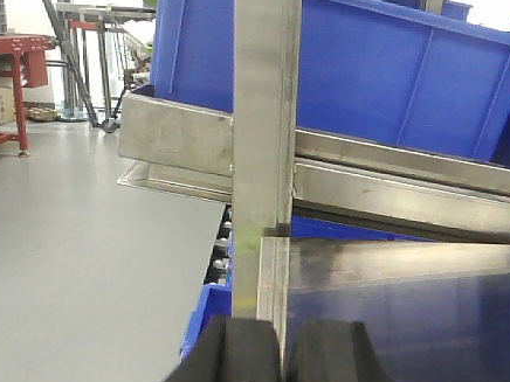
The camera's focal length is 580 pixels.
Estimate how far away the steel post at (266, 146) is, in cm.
56.1
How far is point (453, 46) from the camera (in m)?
0.663
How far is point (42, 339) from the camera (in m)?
1.574
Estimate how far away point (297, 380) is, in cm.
9.5
